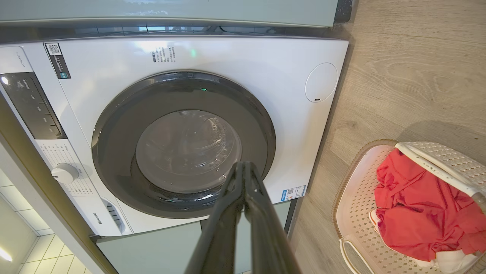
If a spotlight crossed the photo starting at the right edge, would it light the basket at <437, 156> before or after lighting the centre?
Before
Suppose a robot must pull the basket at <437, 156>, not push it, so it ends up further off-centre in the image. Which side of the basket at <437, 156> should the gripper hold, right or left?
Right
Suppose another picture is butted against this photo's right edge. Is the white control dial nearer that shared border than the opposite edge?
No
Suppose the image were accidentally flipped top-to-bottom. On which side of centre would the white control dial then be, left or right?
Left
